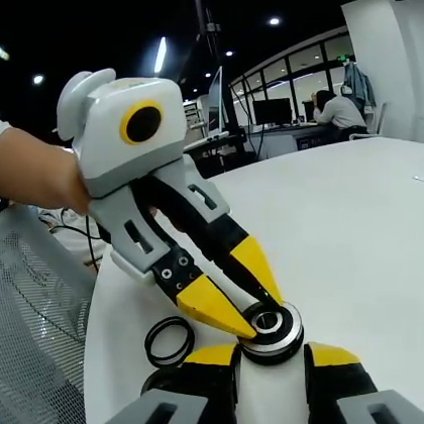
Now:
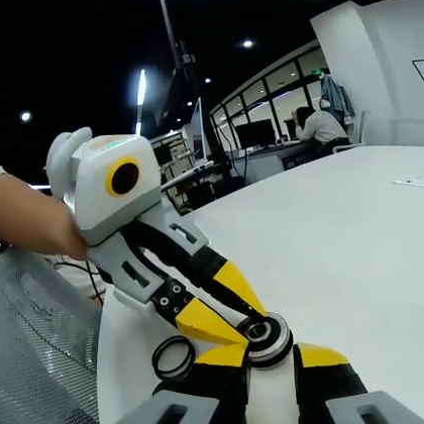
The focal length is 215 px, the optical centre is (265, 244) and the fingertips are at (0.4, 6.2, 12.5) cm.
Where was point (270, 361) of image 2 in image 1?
[277, 357]
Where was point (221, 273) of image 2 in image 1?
[240, 248]
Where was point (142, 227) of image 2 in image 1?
[156, 184]
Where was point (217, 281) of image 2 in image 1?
[234, 257]
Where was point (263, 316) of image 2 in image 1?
[279, 305]
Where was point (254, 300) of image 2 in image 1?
[272, 285]
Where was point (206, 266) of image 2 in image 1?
[223, 237]
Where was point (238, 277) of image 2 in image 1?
[259, 256]
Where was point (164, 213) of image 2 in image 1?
[184, 171]
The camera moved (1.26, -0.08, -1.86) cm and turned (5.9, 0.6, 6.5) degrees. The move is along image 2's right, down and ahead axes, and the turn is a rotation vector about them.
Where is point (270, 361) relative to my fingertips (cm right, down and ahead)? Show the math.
Same point in image 1: (277, 357)
Lens distortion: too large to triangulate
Estimated depth ≈ 12.5 cm
Right of the camera ≈ 0.3 cm
Down from the camera ≈ 7.7 cm
Offset = (right, down, depth) - fingertips = (0.3, 7.7, 12.5) - (0.4, 6.2, 12.5) = (-0.1, 1.5, 0.0) cm
Between the fingers? maybe
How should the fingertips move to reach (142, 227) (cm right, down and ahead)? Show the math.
Same point in image 1: (156, 184)
Lens distortion: too large to triangulate
Estimated depth ≈ 14.0 cm
Right of the camera ≈ -9.1 cm
Down from the camera ≈ -1.2 cm
Offset = (right, down, depth) - fingertips = (-9.1, -1.2, 14.0) - (0.4, 6.2, 12.5) = (-9.5, -7.4, 1.5) cm
Between the fingers? no
